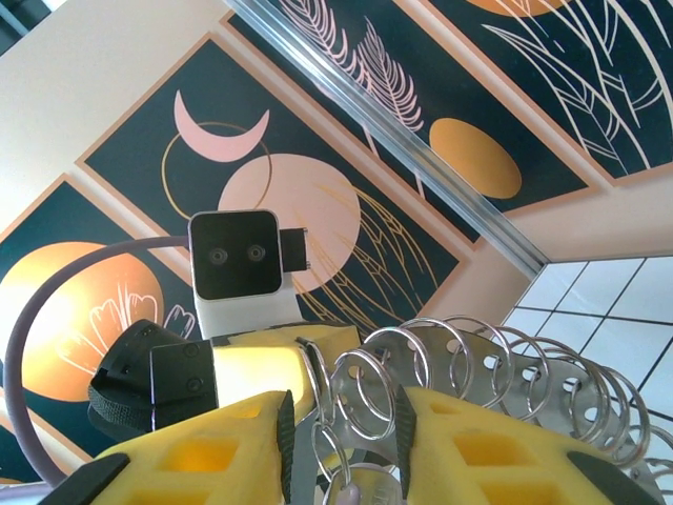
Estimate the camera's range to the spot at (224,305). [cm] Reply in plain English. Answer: Close to 19.7 cm.
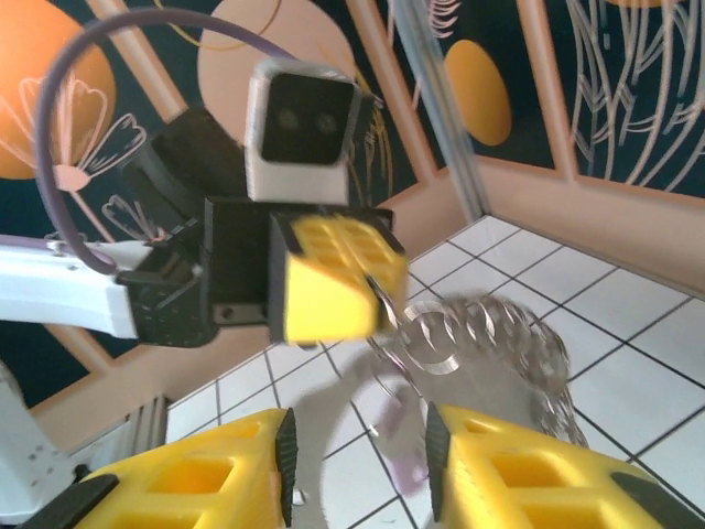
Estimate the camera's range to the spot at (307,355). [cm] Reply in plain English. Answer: Close to 72.9 cm.
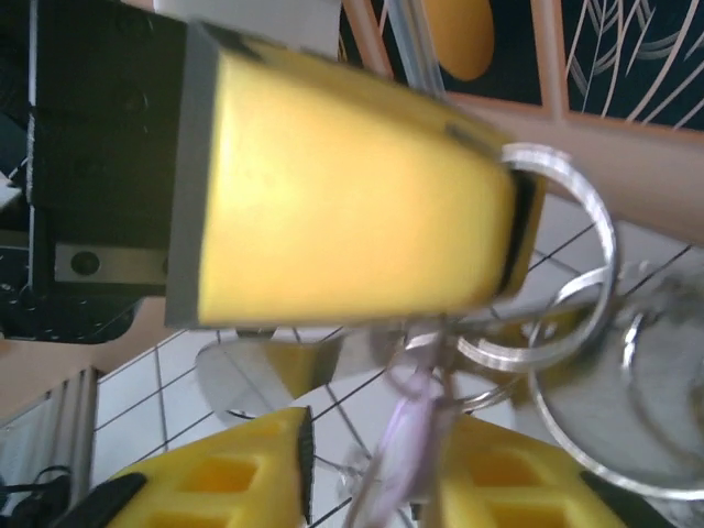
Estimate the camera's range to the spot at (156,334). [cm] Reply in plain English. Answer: Close to 72.7 cm.
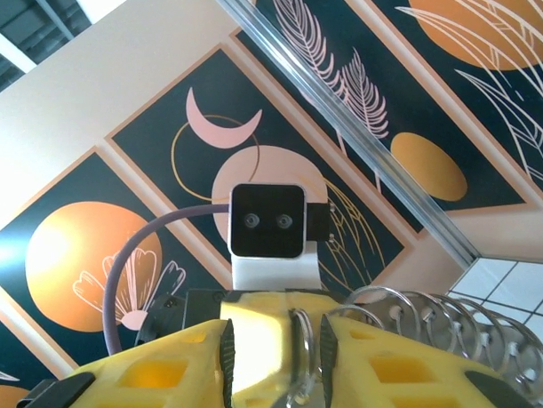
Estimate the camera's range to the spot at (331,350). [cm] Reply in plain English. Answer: Close to 7.8 cm.
